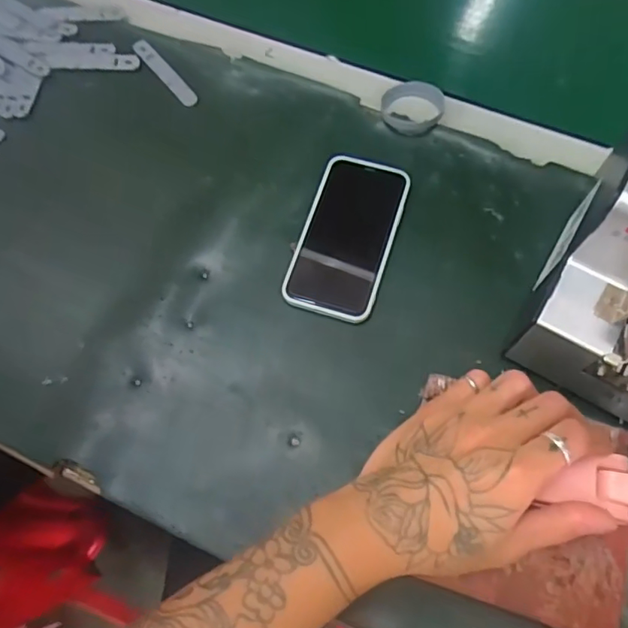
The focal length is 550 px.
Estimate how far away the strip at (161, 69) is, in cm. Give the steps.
Edge pixels: (136, 42), (195, 105)
Physical size parallel to the image plane ≈ 8.4 cm
Size in pixels = sqrt((195 - 136)^2 + (105 - 42)^2) = 86 px
Distance from the camera = focal length * physical size / size in pixels = 550 * 8.4 / 86 = 53.7 cm
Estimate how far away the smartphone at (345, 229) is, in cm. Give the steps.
Edge pixels: (370, 161), (322, 314)
Physical size parallel to the image plane ≈ 13.5 cm
Size in pixels = sqrt((370 - 322)^2 + (314 - 161)^2) = 160 px
Distance from the camera = focal length * physical size / size in pixels = 550 * 13.5 / 160 = 46.4 cm
